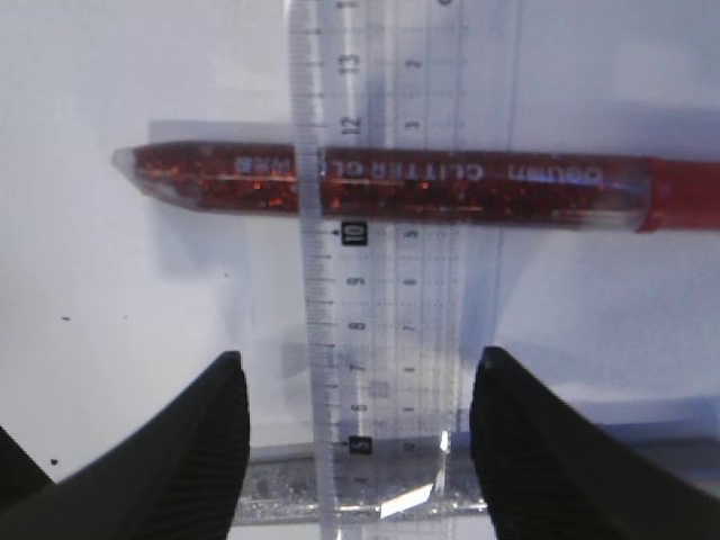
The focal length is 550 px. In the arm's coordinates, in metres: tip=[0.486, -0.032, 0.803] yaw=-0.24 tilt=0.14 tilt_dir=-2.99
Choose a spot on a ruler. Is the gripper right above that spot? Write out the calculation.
Ruler: at (377, 282)
Spot straight below the gripper: (357, 360)
Error right in the image ≈ 0.004 m
Error up in the image ≈ 0.017 m
Image right, in the arm's axes = (cos(yaw), sin(yaw)) = (cos(-0.24), sin(-0.24)) = (0.971, -0.238)
Image up, in the arm's axes = (-sin(yaw), cos(yaw)) = (0.238, 0.971)
Move = error right * image right + error up * image up = 0.004 * (0.971, -0.238) + 0.017 * (0.238, 0.971) = (0.008, 0.016) m
Goal = tip + move = (0.486, -0.032) + (0.008, 0.016) = (0.494, -0.016) m
Length of the move = sqrt(0.008^2 + 0.016^2) = 0.018 m
Lined up (within 0.02 m)? 0.018 < 0.02, so yes
